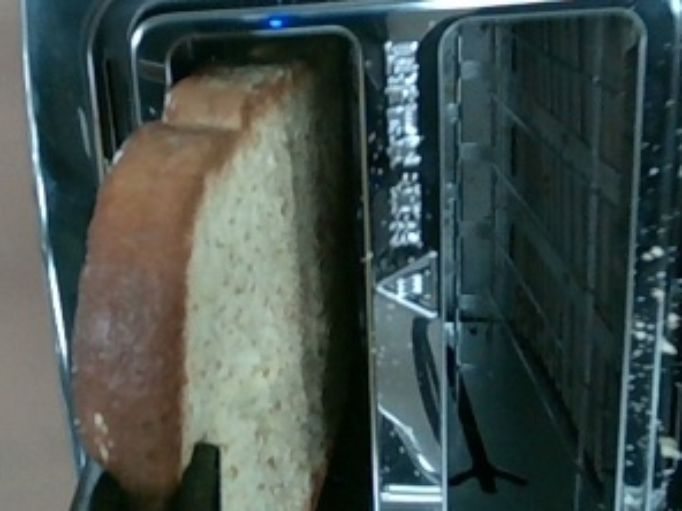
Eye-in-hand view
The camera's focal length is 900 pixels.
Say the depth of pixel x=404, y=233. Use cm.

Approx. 18.0 cm

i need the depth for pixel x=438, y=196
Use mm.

Approx. 178 mm

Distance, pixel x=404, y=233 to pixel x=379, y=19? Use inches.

Approx. 1.7 in

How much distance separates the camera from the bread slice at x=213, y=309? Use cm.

Approx. 15.1 cm

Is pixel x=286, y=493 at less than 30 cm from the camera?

Yep

